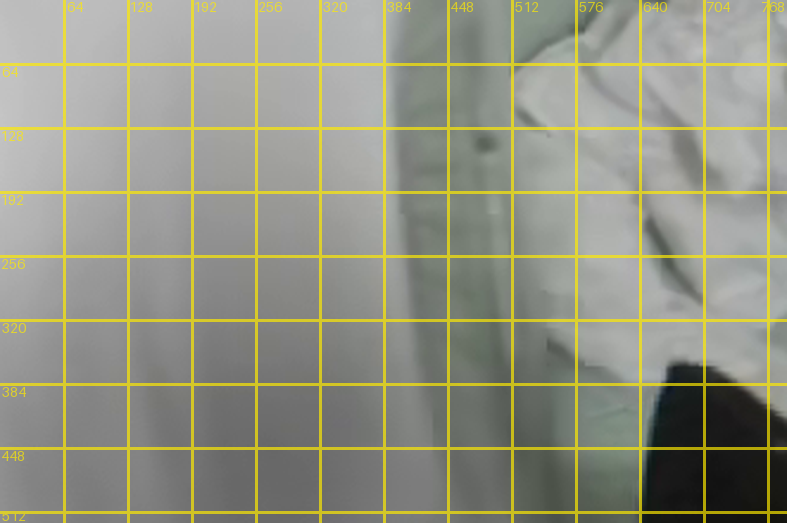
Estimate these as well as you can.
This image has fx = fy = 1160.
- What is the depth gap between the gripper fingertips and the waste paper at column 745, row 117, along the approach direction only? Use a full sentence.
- Moving straight along its axis, the tool tip reaches the level of the waste paper at column 745, row 117 after 14.6 cm.
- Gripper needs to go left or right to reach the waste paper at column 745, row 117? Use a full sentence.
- The waste paper at column 745, row 117 lies to the gripper's right.
